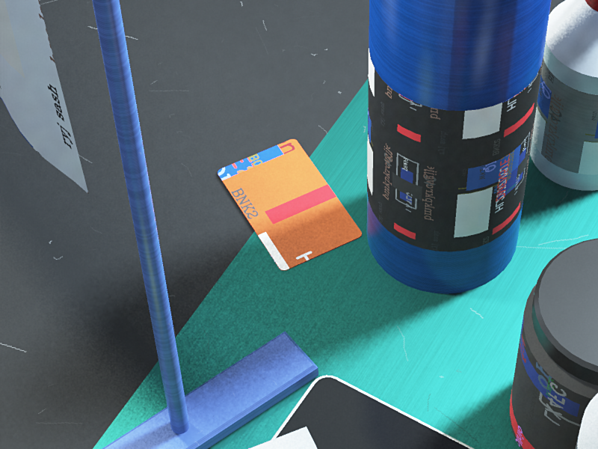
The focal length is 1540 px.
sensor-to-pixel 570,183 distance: 91.5 cm
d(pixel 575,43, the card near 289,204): 19.4 cm
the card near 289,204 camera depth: 91.6 cm
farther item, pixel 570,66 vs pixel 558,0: pixel 558,0
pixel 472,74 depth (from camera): 73.2 cm
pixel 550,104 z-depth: 87.9 cm
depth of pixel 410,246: 84.8 cm
